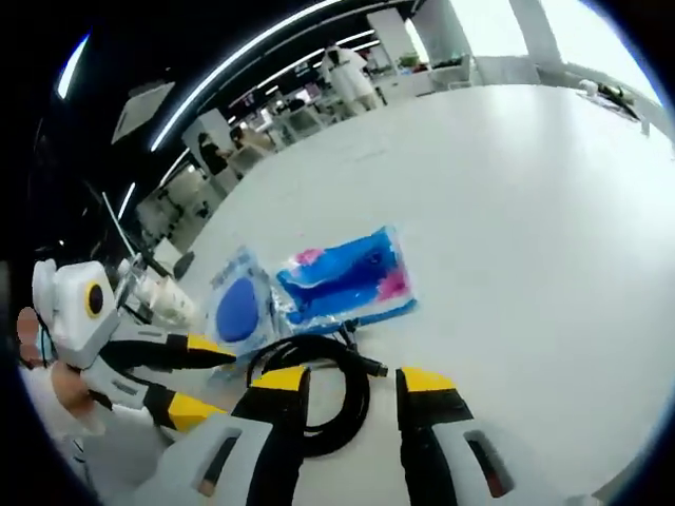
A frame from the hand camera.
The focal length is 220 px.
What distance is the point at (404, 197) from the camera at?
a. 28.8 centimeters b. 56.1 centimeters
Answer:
a
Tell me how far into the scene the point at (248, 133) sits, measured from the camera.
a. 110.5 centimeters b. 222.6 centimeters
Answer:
b
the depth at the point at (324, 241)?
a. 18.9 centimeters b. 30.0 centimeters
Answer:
b
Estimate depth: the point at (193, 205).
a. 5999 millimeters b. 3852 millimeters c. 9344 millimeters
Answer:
b
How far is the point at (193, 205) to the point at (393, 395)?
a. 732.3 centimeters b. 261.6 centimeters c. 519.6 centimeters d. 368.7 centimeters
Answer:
c
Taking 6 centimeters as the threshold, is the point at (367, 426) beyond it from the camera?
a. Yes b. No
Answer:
a
